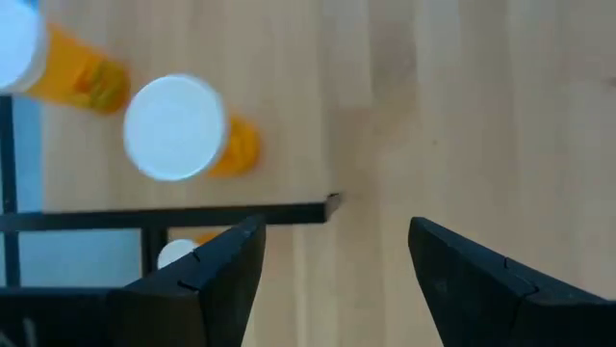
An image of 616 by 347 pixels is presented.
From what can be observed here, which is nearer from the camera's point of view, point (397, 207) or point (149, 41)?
point (149, 41)

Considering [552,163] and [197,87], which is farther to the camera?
[552,163]

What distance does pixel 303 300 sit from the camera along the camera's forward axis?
1.105 feet

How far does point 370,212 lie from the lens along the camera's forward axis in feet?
1.083

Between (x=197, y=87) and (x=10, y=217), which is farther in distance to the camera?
(x=10, y=217)

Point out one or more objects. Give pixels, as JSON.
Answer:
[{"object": "white cap", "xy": [177, 253]}]

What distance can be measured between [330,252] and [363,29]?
0.242 m

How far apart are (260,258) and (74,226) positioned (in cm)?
16.1

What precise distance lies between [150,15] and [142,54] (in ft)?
0.089

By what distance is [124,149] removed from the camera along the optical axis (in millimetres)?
212

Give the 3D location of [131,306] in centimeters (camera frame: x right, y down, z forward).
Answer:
(-2.3, 1.6, 3.9)

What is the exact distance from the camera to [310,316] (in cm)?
33.5

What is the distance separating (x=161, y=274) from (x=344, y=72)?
1.021 ft

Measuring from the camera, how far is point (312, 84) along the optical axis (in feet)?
0.645

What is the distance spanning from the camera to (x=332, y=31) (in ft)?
1.116

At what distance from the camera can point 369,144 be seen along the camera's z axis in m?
0.332

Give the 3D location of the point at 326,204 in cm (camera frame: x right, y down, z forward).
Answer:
(0.9, 1.5, 16.9)

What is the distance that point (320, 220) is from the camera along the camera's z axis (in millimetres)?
170
